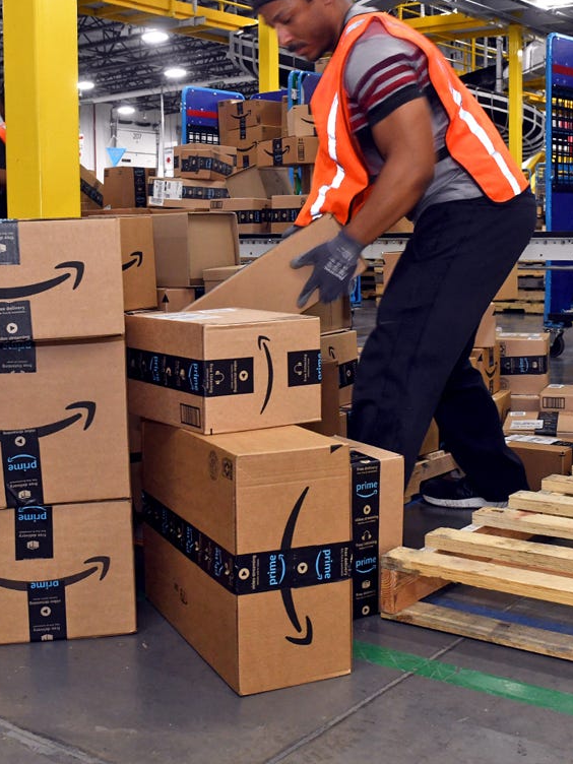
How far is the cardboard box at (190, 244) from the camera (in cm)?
365.6
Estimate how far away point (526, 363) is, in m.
4.895
